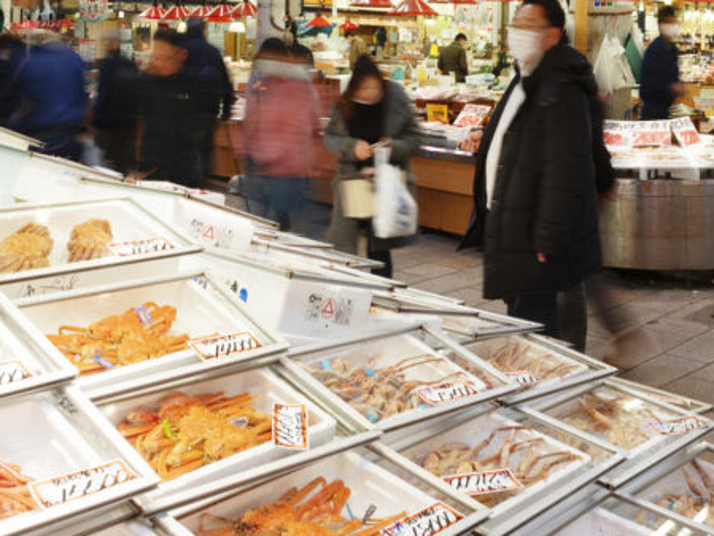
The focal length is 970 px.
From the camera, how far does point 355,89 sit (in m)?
5.92

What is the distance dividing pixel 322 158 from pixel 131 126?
1493mm

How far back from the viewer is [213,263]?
11.2 ft

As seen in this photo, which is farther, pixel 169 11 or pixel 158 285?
pixel 169 11

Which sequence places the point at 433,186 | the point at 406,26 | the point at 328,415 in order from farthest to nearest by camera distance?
1. the point at 406,26
2. the point at 433,186
3. the point at 328,415

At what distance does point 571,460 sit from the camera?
2953 millimetres

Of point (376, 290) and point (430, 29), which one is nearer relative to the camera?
point (376, 290)

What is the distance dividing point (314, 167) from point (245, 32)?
69.2ft

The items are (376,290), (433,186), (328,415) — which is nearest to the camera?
(328,415)

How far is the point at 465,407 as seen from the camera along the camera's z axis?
10.1ft

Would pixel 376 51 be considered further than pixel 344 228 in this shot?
Yes

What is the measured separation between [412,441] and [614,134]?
602 centimetres

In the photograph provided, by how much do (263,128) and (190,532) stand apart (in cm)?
454

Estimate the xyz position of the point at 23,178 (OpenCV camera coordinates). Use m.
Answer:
(-1.45, -0.39, 4.38)

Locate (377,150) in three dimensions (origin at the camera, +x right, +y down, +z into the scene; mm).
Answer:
(132, -706, 5813)

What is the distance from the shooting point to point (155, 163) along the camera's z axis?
7103 millimetres

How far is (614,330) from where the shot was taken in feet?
17.9

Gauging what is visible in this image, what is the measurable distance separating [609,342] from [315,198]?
5443 millimetres

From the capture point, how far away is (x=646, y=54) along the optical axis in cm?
920

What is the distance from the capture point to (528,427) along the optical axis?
3.15m

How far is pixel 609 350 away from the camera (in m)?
5.96

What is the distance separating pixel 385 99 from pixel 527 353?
8.39 feet

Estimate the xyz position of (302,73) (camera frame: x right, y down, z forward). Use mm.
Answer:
(-348, -1287, 6465)
